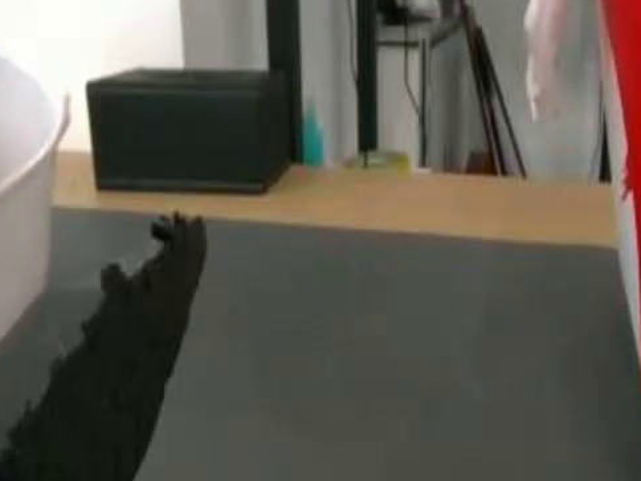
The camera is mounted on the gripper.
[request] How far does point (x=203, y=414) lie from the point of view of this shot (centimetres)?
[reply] 40.2cm.
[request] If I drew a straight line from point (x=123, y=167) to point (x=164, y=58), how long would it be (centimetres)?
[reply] 18.3cm.
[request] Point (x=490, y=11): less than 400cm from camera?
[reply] Yes.
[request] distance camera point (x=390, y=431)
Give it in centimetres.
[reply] 37.7cm.
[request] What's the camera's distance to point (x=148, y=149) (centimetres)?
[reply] 77.5cm.
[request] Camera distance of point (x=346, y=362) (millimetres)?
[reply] 444mm.
